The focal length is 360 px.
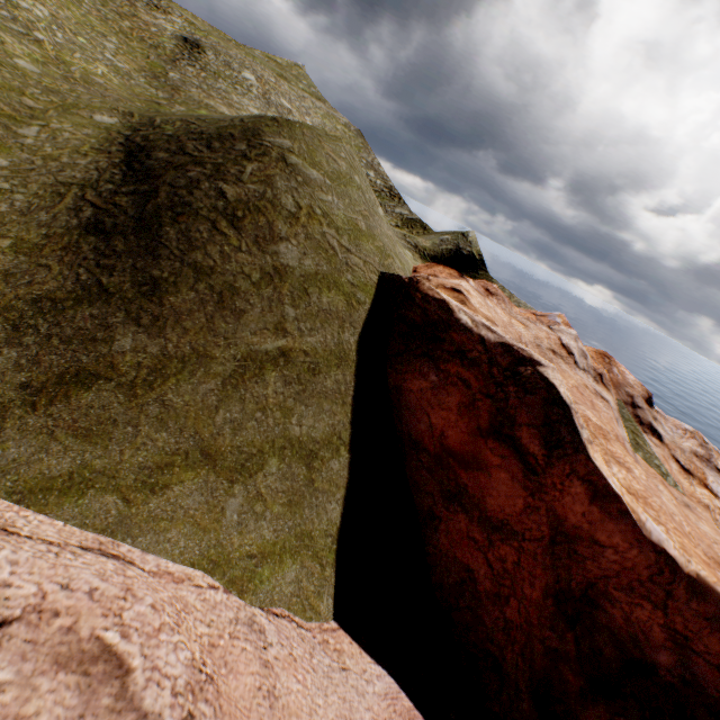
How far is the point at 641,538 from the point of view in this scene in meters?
12.8

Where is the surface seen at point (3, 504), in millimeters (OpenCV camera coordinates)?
(-9272, 3765, 9375)

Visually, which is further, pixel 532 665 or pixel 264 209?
pixel 264 209

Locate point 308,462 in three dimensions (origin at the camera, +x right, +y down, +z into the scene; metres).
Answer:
(-2.03, 4.08, 14.26)

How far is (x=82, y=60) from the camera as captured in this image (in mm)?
26094

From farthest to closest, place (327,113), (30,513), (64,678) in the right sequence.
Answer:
(327,113) > (30,513) > (64,678)

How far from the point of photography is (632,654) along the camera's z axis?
14.0m

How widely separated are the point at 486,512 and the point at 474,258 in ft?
94.1

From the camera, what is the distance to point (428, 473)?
653 inches

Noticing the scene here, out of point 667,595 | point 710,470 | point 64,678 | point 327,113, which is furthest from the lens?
point 327,113

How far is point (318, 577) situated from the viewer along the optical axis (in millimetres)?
12797

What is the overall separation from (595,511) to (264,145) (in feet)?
72.2

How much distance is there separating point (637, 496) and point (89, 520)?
781 inches

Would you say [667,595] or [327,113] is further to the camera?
[327,113]

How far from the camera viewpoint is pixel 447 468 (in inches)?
642

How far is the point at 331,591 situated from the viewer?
12836mm

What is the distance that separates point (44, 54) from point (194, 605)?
33986 mm

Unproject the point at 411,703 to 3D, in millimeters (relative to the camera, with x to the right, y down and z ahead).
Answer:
(1638, 11001, 11523)

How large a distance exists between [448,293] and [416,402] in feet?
21.4

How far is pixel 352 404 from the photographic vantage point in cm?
1630

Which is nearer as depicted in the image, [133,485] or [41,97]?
[133,485]

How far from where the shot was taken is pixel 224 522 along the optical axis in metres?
11.8

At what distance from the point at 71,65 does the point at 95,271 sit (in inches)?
875
